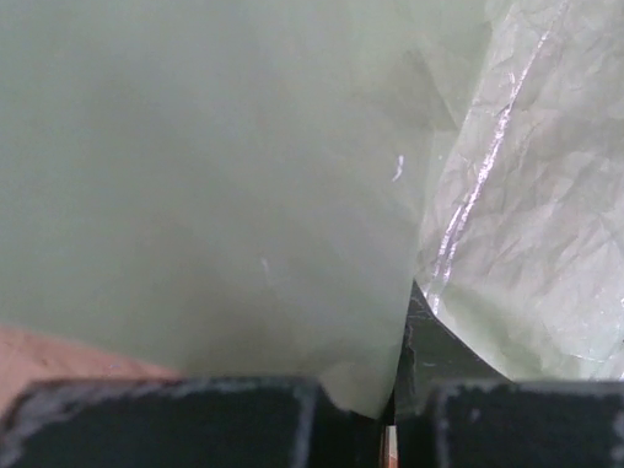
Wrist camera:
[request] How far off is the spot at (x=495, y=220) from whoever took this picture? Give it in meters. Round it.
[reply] 0.16 m
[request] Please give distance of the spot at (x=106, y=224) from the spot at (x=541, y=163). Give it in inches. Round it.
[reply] 5 in
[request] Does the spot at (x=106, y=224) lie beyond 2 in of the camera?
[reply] yes
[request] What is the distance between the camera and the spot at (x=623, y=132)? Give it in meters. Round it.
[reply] 0.18 m
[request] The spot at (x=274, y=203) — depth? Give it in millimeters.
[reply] 125 mm
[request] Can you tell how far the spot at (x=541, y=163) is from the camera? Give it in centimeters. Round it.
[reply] 17 cm
